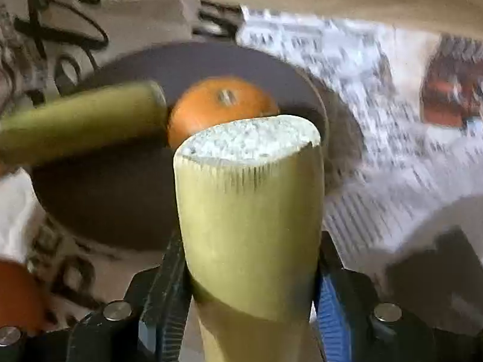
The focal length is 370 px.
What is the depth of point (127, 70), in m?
0.282
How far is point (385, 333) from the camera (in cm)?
7.0
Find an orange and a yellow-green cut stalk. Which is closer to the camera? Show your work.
Orange: at (227, 99), depth: about 19.6 cm
Yellow-green cut stalk: at (246, 177), depth: about 7.7 cm
Compare the depths: 7.7 < 19.6
Closer: yellow-green cut stalk
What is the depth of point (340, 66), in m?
0.296
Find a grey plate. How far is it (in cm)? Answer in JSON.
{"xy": [113, 197], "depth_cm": 20.8}
